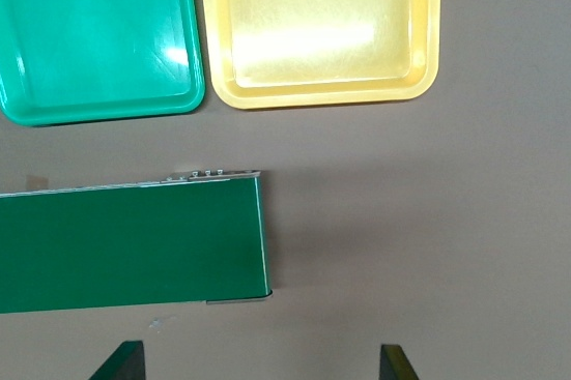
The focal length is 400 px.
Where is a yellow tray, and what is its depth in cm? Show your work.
Pixel: (322, 31)
Endpoints: (206, 33), (438, 33)
Apparent span = 438 - 206 = 232 px
True span: about 26.5 cm
Distance from the camera = focal length * true span / apparent span = 400 * 26.5 / 232 = 45.7 cm
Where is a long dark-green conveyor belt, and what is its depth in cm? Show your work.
Pixel: (109, 247)
Endpoints: (108, 186), (115, 306)
Apparent span = sqrt((115 - 108)^2 + (306 - 186)^2) = 120 px
True span: about 15.1 cm
Distance from the camera = focal length * true span / apparent span = 400 * 15.1 / 120 = 50.3 cm
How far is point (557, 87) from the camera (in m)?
0.495
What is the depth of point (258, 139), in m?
0.515
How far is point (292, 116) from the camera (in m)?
0.508
